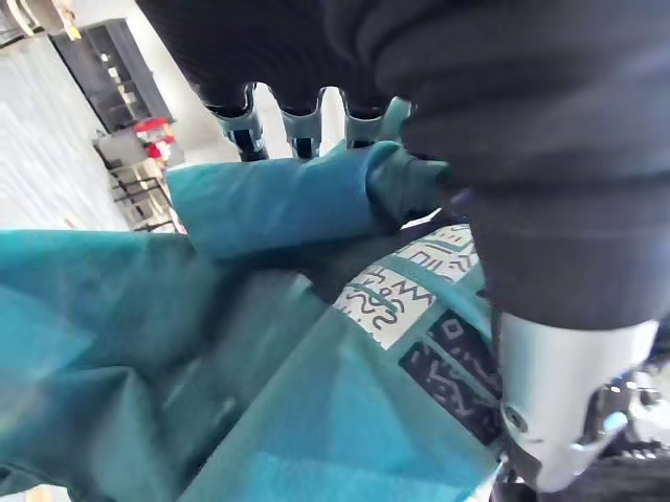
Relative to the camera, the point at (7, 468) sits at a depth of 108 millimetres.
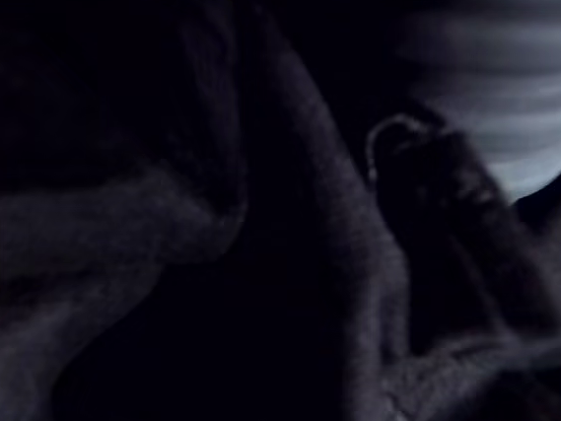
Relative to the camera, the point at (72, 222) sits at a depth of 45 millimetres.
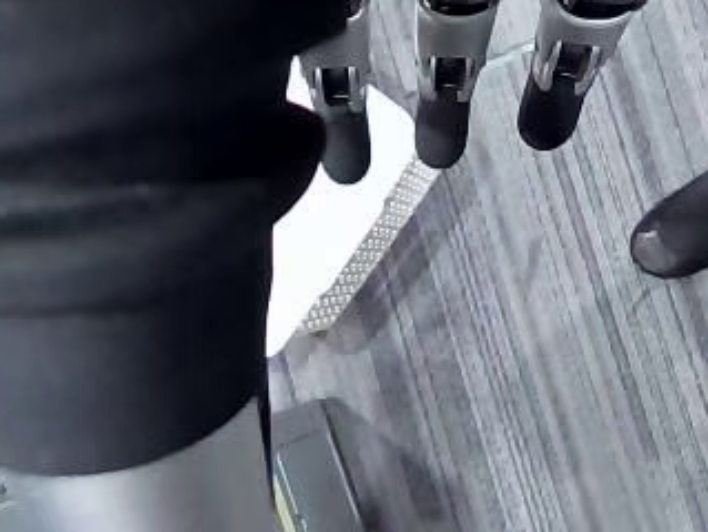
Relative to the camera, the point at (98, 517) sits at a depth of 61 millimetres.
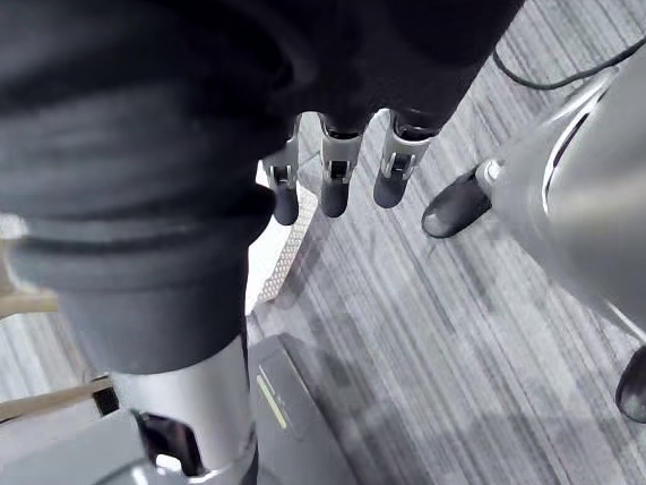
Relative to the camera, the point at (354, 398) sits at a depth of 652 millimetres.
